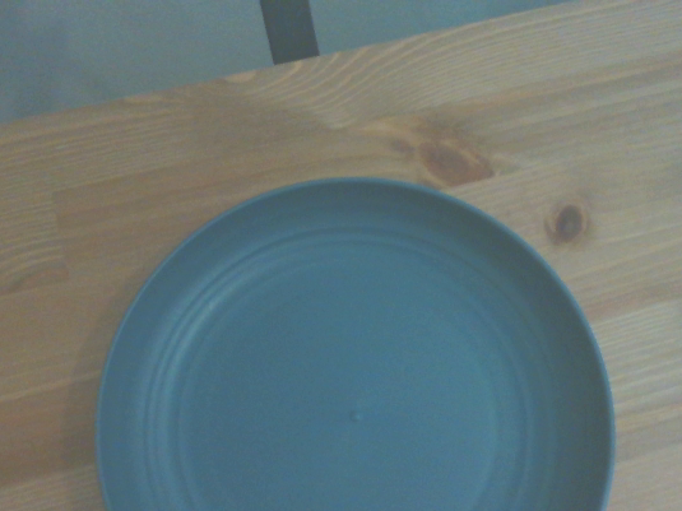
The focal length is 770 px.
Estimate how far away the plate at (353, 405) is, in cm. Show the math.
Actual span: about 19.9 cm
Opposite edges: (98, 395), (611, 395)
Span in pixels = 611 - 98 = 513 px
Depth = focal length * actual span / span in pixels = 770 * 19.9 / 513 = 29.9 cm
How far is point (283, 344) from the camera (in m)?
0.327
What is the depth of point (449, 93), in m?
0.382
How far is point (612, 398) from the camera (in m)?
0.305
